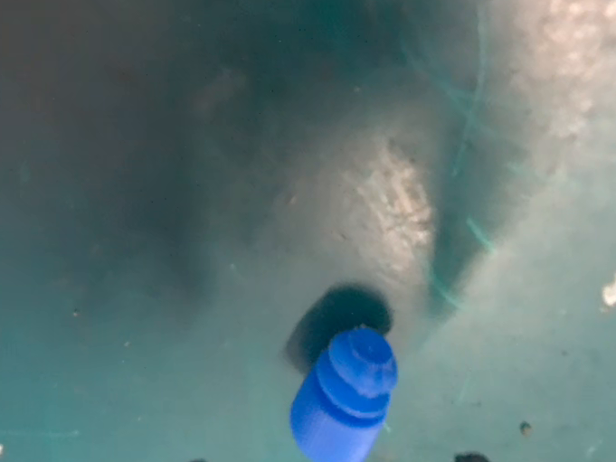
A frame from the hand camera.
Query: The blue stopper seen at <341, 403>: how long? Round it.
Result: Looks like 2 centimeters.
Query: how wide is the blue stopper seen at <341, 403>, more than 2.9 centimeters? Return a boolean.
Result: False
